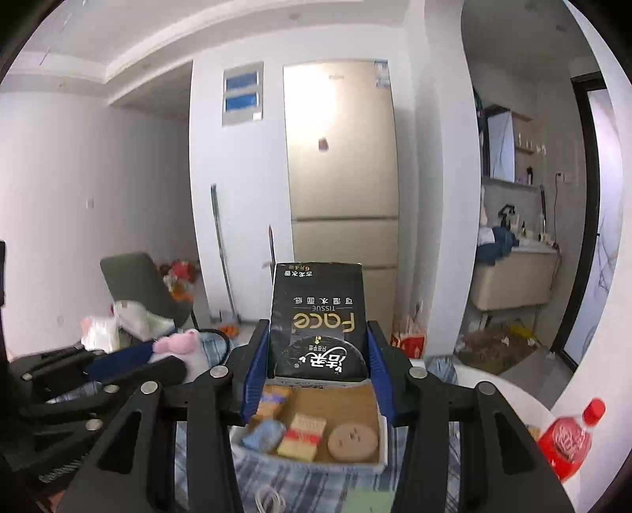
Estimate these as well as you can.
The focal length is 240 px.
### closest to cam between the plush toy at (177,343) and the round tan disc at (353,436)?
The nearer one is the plush toy.

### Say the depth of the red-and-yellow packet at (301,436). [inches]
12.5 in, roughly.

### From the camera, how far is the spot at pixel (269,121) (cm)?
That's 146.5 cm.

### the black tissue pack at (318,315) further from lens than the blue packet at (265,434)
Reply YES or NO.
NO.

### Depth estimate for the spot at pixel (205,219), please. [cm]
Estimated at 175.1 cm.

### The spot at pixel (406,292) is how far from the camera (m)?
1.761 m.

